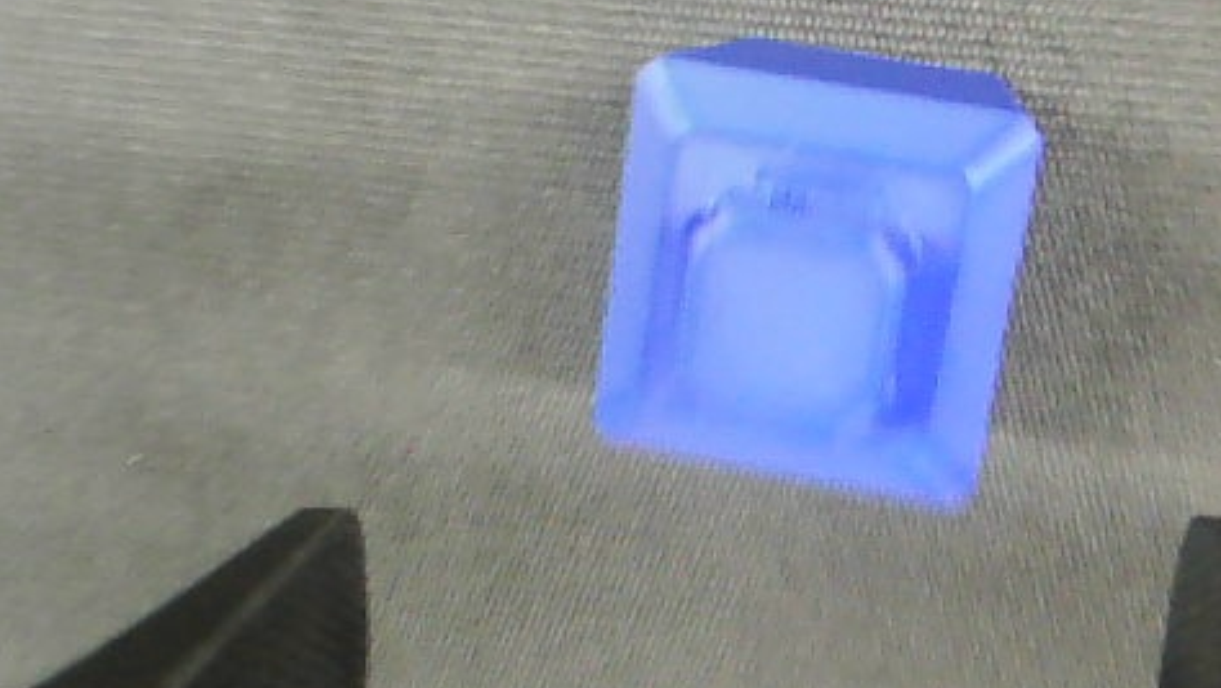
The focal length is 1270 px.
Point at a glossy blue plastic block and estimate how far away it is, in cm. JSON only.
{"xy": [825, 212], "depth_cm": 13.0}
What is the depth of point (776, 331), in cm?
13.1
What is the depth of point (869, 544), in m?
0.23
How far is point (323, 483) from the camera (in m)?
0.24
